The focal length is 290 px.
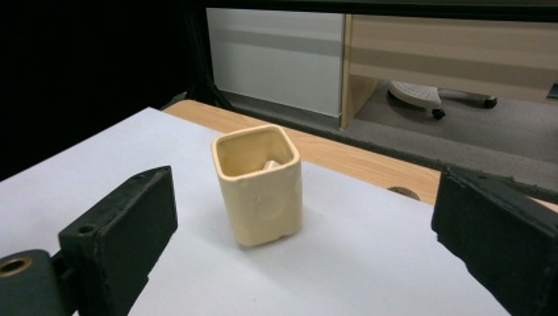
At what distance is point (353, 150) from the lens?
1.582ft

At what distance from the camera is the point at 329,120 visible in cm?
162.6

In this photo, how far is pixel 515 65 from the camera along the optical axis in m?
1.056

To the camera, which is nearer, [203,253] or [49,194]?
[203,253]

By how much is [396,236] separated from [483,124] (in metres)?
1.629

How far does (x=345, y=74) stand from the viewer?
1.427 metres

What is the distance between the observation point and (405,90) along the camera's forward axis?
5.588 ft

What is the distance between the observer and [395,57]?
1.276m

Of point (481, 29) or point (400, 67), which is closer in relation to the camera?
point (481, 29)

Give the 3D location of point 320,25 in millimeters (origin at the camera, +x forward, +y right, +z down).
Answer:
(1366, 205, -638)

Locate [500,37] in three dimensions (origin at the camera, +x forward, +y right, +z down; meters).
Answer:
(1.037, 0.816, -0.443)

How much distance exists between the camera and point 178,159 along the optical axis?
47.2 centimetres

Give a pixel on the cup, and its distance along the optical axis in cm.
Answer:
(258, 188), 26.7 cm

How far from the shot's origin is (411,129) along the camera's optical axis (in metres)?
1.582

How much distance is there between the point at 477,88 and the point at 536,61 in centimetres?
19.3

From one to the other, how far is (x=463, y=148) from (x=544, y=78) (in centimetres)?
46.1

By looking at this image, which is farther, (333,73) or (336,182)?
(333,73)

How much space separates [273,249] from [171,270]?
113 millimetres
